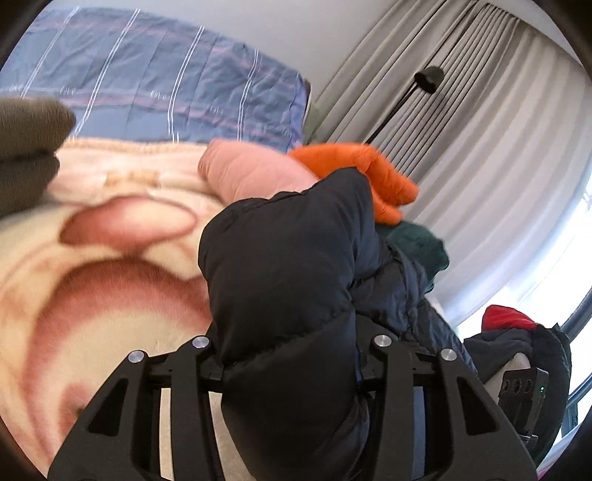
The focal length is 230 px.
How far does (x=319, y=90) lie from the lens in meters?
1.33

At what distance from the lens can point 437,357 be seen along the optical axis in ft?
0.22

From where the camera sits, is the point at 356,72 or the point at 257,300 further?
the point at 356,72

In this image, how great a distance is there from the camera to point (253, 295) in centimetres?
8.5

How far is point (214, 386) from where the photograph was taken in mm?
71

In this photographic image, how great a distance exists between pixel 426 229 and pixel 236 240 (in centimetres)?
47.0

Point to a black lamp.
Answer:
(429,78)

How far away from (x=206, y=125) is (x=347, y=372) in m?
0.87

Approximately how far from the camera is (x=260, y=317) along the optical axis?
82 mm

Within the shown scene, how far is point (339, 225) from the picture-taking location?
102mm

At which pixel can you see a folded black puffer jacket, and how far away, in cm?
(289, 296), 8.4 cm

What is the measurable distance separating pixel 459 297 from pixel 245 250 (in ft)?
4.00

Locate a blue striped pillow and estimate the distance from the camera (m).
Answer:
[167,93], 0.597 m

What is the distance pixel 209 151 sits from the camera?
1.346ft

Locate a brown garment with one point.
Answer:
[26,148]

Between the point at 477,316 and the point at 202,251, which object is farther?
the point at 477,316

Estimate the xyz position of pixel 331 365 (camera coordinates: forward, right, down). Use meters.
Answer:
(0.075, 0.014, 0.046)

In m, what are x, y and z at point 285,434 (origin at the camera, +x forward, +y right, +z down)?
(0.065, -0.003, 0.075)

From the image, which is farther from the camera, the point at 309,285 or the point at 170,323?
the point at 170,323

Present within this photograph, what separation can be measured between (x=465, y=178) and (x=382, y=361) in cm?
120.7

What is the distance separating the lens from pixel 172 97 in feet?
2.02
